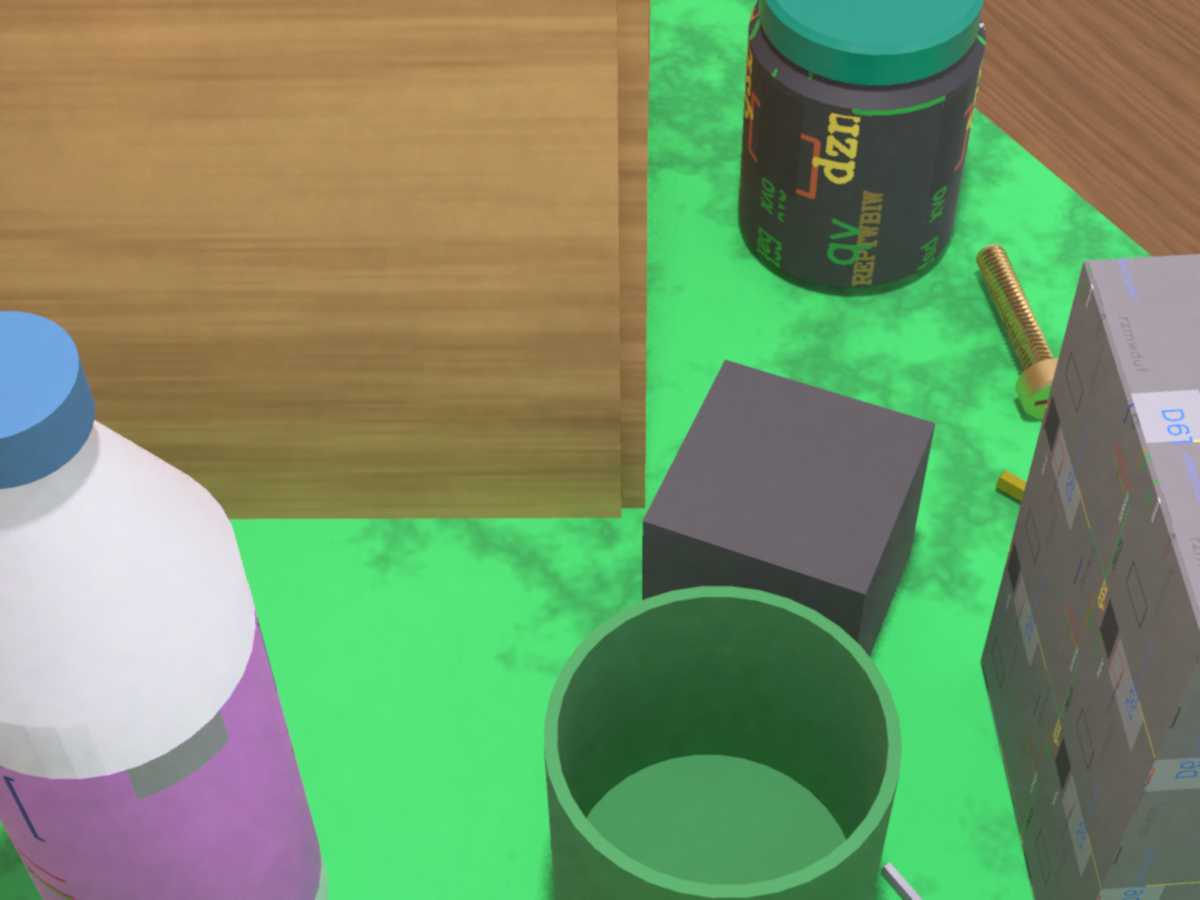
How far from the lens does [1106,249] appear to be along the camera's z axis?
63.1 cm

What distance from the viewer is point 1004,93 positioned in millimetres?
2041

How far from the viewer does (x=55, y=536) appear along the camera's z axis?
0.343 m

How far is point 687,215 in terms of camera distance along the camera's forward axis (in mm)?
644

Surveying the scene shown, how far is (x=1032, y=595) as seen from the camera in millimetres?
469

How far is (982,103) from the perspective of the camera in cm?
203.1

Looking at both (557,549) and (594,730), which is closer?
(594,730)

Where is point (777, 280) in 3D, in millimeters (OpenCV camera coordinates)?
(58, -55, 624)

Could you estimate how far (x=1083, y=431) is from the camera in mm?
416

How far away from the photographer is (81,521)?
345 mm

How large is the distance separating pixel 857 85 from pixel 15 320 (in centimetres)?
29.3

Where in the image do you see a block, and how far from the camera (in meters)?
(790,499), 0.493 meters

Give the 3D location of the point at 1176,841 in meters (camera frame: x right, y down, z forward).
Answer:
(0.123, 0.083, 0.408)

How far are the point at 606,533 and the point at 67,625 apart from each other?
9.18 inches

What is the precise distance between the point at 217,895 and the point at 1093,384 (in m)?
0.221

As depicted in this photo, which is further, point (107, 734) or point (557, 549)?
point (557, 549)

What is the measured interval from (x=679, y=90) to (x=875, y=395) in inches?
6.10

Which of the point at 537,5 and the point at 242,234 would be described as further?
the point at 242,234
